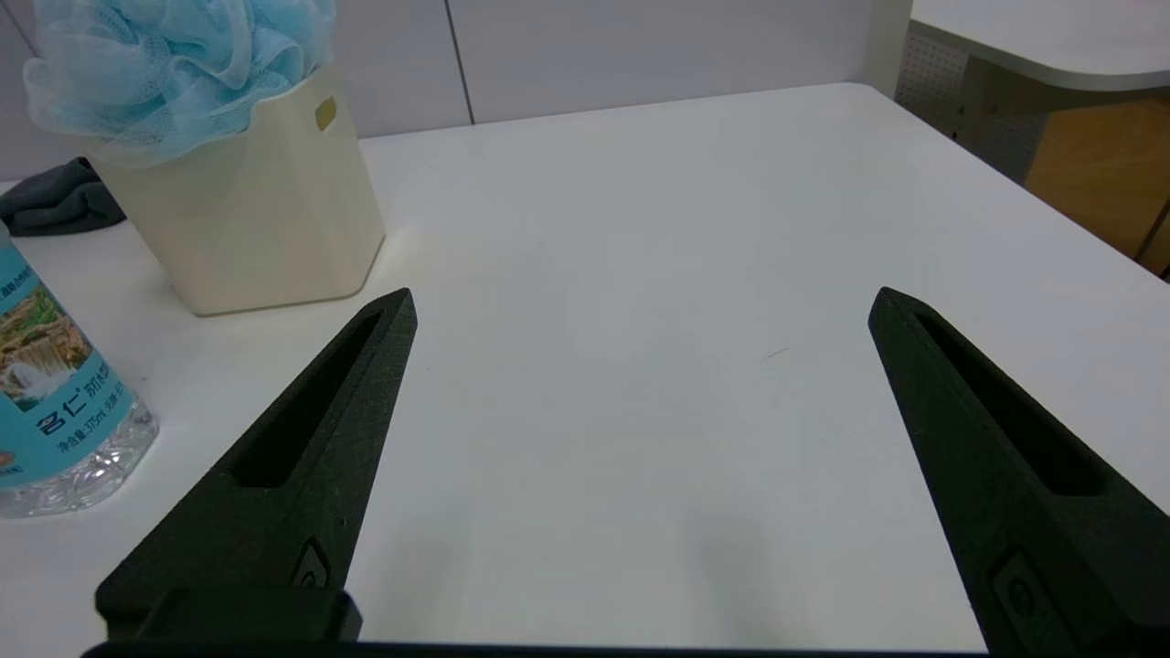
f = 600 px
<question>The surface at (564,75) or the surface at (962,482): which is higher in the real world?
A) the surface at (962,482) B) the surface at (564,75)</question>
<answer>A</answer>
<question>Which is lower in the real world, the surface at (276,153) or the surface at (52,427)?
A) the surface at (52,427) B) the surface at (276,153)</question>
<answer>A</answer>
